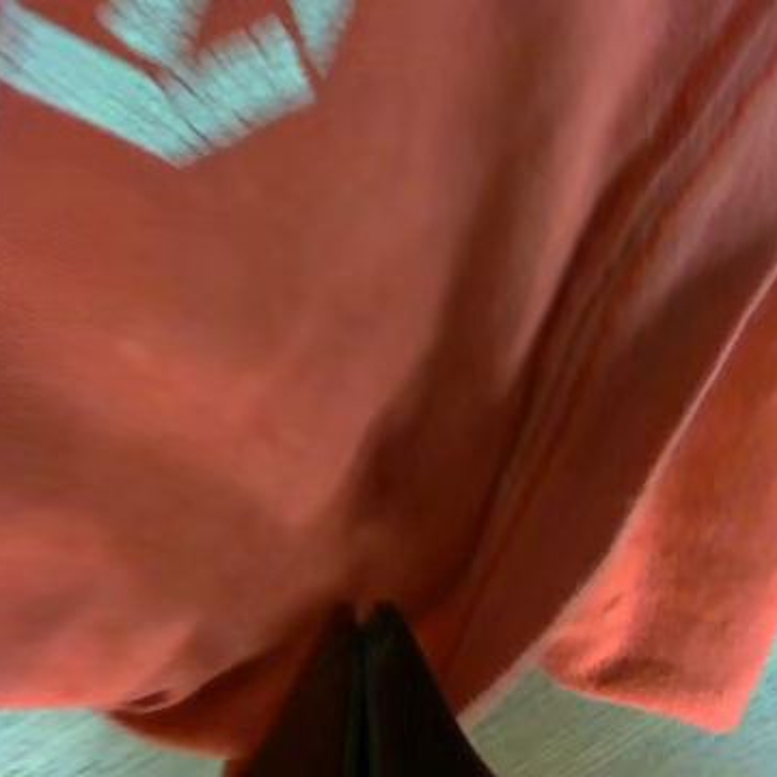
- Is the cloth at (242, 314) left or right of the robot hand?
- left
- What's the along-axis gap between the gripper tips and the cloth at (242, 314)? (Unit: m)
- 0.039 m
